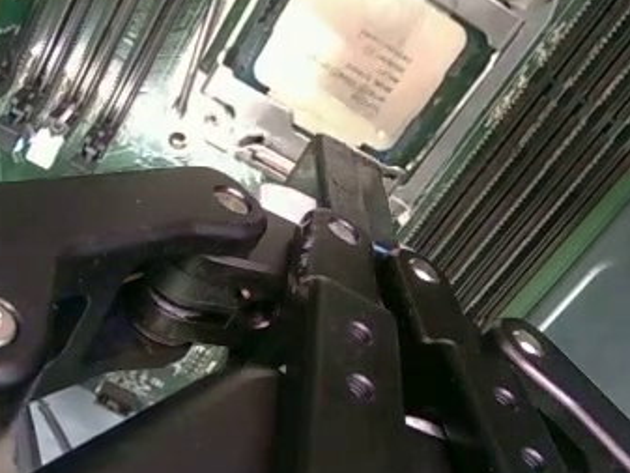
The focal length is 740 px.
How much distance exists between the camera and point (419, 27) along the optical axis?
18.5 cm

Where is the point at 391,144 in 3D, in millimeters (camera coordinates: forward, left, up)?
(201, -21, 25)

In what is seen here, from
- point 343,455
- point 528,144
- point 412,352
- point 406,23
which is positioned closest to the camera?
point 343,455

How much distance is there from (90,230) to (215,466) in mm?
34

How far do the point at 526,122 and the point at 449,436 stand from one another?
13.0 cm

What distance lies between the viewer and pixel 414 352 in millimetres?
108

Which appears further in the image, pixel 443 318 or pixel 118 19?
pixel 118 19

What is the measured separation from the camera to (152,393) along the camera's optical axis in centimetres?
24.8

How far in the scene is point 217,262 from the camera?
0.110 m

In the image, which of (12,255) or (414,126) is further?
(414,126)

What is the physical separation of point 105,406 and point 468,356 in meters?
0.179

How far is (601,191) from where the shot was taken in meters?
0.213

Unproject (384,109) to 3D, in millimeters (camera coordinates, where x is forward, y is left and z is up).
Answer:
(195, -18, 33)

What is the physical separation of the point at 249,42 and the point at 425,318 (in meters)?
0.103

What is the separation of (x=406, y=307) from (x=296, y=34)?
0.094 m

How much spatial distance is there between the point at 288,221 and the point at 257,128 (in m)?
0.073

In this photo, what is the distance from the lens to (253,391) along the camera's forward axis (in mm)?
84

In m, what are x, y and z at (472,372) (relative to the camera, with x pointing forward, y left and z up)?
(0.099, -0.021, -0.018)

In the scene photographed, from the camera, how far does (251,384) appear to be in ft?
0.281

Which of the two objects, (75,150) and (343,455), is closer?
(343,455)

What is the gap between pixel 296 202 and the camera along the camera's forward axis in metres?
0.138

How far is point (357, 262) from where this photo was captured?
0.122 m

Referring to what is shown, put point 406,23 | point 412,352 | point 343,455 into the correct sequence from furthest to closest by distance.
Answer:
point 406,23 → point 412,352 → point 343,455
